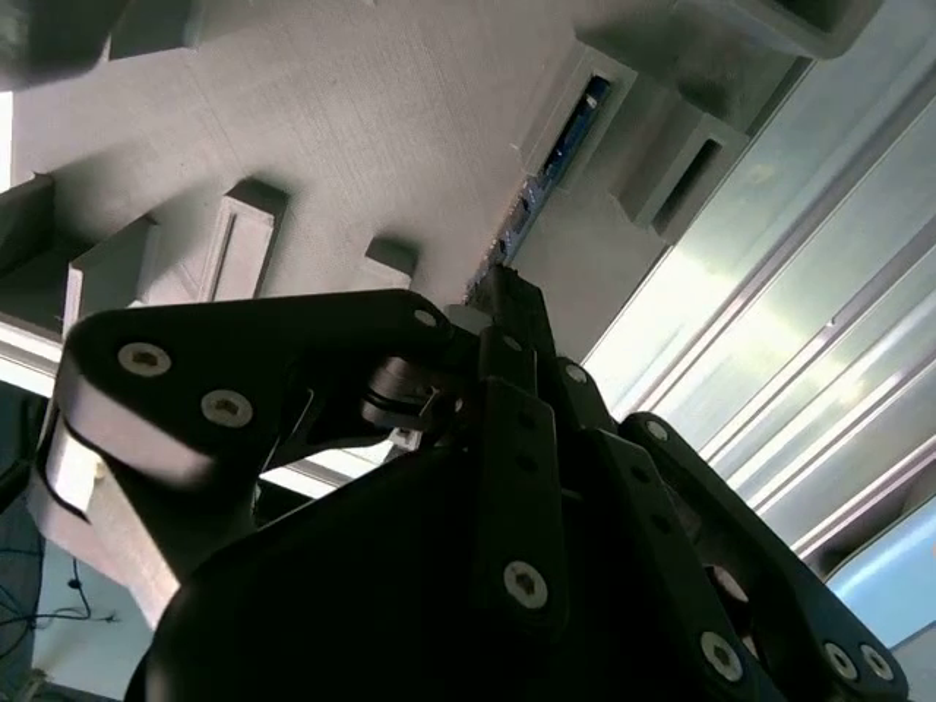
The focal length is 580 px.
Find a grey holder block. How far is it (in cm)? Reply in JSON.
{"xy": [252, 211], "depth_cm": 18.3}
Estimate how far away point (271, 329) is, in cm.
9.4
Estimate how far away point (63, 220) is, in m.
0.200
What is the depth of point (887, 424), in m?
0.241
